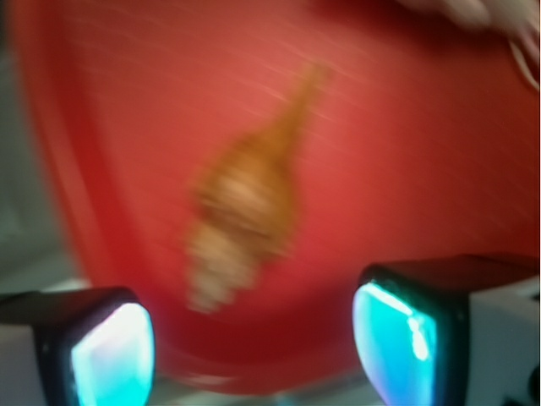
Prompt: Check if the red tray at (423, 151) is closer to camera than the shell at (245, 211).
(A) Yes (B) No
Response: B

